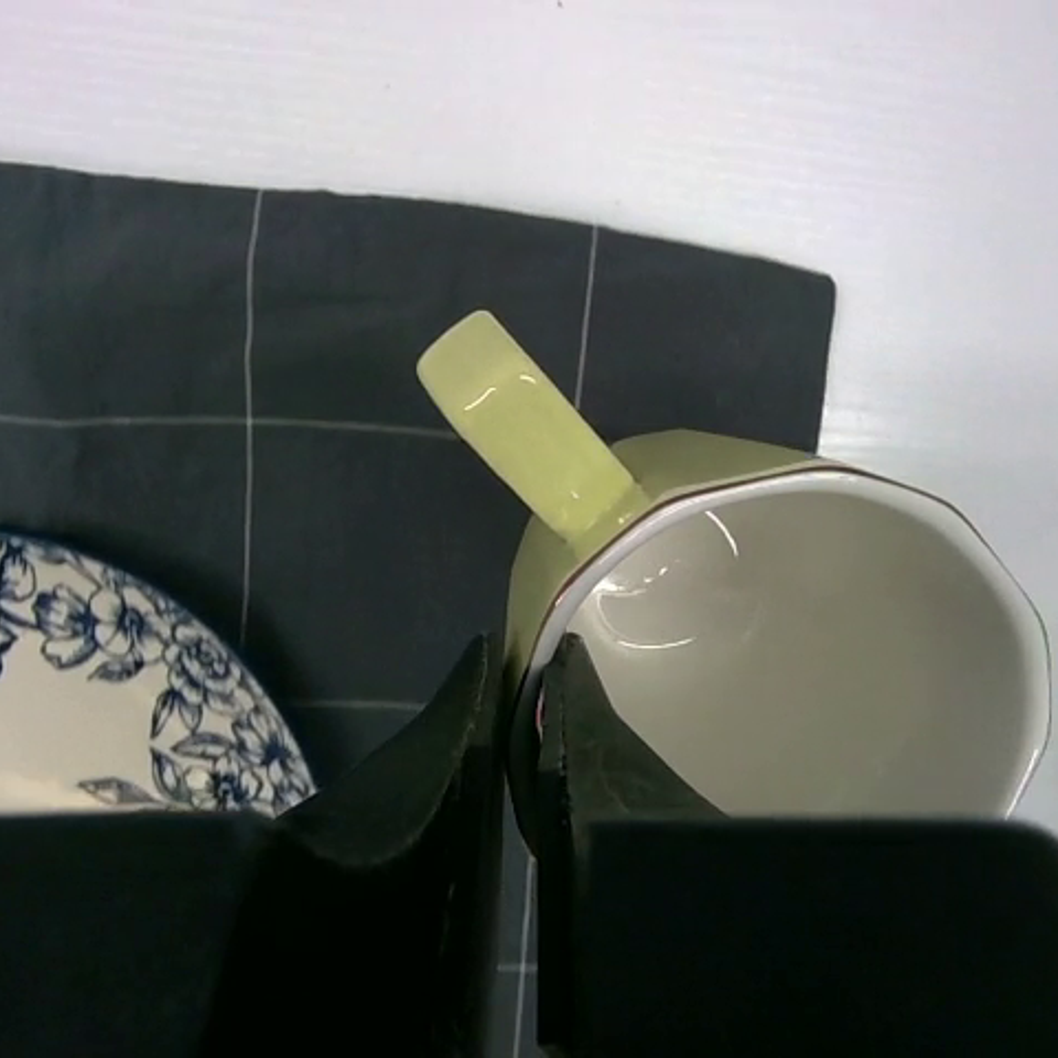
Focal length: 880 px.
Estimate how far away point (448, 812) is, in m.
0.075
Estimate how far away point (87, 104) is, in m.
0.255
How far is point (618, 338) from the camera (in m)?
0.265
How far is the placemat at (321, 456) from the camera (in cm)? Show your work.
Real span ≈ 16.2 cm
Edge pixels: (296, 725), (346, 197)
Apparent span = √((346 - 296)² + (725 - 197)²) = 530 px
Depth = focal length · real span / apparent span = 880 · 16.2 / 530 = 26.9 cm
